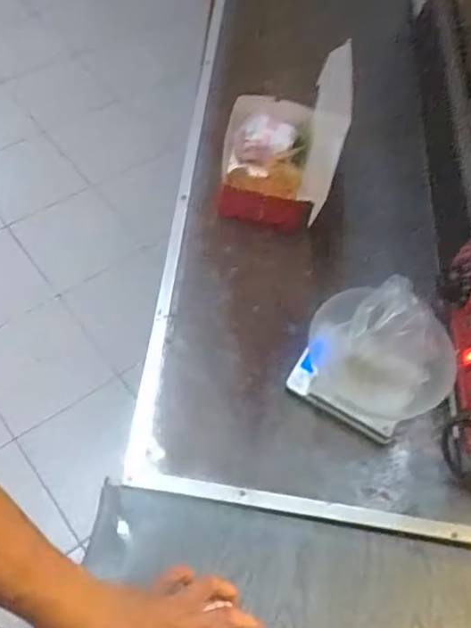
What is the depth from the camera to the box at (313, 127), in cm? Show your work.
Opposite edges: (349, 38), (310, 225)
True size parallel to the image plane ≈ 24.9 cm
Size in pixels = √((349 − 310)² + (225 − 38)²) = 191 px
Focal length ≈ 600 px
Distance from the camera = focal length × true size ÷ size in pixels = 600 × 24.9 ÷ 191 = 78.2 cm
